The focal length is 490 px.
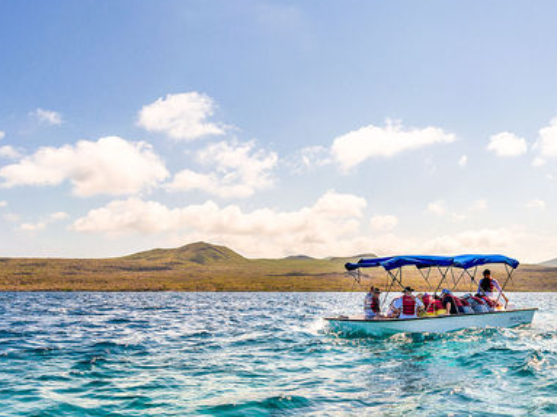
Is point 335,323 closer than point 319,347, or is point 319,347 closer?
point 319,347

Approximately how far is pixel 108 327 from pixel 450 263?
24765mm

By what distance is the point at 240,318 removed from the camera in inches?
1850

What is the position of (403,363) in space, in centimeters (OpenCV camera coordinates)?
(496, 620, 1786)

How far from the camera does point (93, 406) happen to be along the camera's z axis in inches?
500

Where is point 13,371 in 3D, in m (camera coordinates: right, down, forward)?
(-9.02, 5.98, 18.42)

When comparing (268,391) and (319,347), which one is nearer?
(268,391)

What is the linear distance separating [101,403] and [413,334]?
1737 cm

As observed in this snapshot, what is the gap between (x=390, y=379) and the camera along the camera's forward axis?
14.9m

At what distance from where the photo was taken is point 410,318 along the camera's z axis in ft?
81.2

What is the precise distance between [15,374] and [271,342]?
12504 mm

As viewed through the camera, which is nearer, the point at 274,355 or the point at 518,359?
the point at 518,359

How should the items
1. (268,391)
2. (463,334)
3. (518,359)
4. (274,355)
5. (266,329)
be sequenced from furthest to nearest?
(266,329) > (463,334) > (274,355) > (518,359) > (268,391)

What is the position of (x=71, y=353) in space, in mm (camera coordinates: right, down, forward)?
(-8846, 6743, 22890)

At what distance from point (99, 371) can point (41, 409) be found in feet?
18.7

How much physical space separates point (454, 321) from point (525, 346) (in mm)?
4760

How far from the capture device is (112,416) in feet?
38.2

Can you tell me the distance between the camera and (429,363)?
17.6 m

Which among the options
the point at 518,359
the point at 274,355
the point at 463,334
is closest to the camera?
the point at 518,359

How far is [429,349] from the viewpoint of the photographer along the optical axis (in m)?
21.4

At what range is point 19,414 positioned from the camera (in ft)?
39.5

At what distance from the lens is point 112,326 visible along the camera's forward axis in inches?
1512

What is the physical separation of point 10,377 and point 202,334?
14991mm
